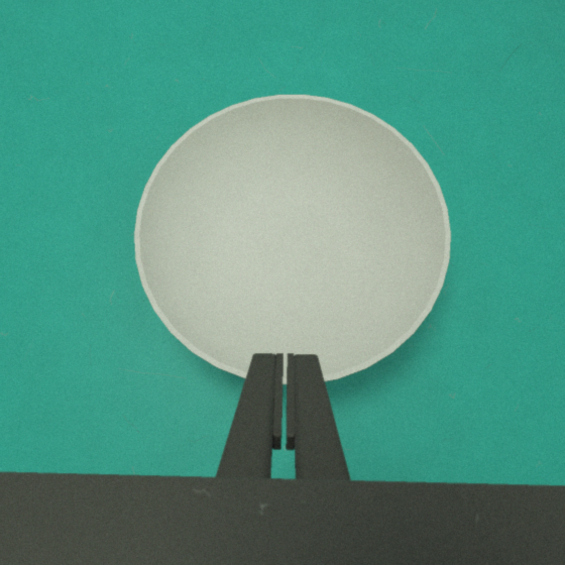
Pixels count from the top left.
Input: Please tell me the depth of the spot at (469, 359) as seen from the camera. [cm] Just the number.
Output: 26.3
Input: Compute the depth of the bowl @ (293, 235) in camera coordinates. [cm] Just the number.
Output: 28.9
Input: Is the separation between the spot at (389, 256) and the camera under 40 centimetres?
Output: Yes
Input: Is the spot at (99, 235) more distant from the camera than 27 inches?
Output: No
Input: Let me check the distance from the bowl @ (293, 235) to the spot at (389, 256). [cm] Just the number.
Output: 7.4
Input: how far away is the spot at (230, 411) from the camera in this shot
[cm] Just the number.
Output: 25.6
